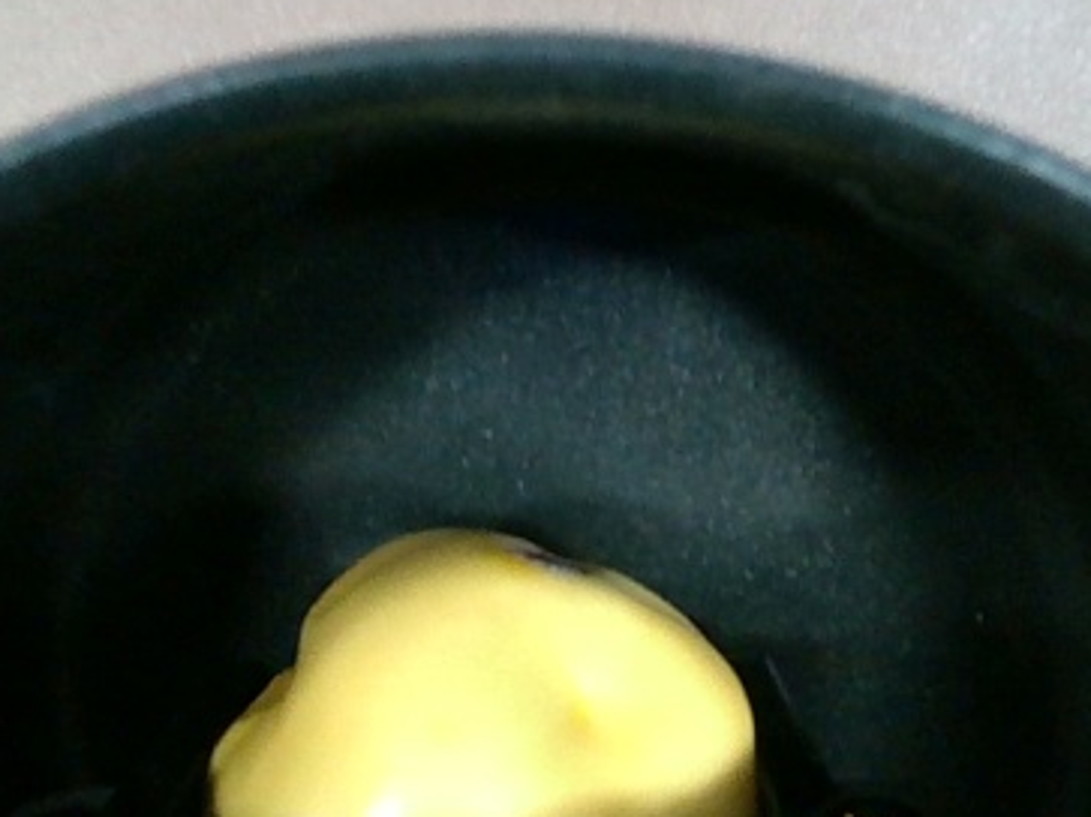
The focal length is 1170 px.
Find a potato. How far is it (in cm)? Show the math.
Pixel: (488, 761)
Edges: (211, 764), (758, 764)
Size in the image = 758 - 211 = 547 px
Physical size ≈ 6.0 cm
Distance = focal length × physical size / size in the image = 1170 × 6.0 / 547 = 12.8 cm
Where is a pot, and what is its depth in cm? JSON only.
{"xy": [593, 313], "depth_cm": 16.2}
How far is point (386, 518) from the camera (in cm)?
16.7
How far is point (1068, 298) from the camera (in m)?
0.11
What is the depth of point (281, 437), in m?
0.17
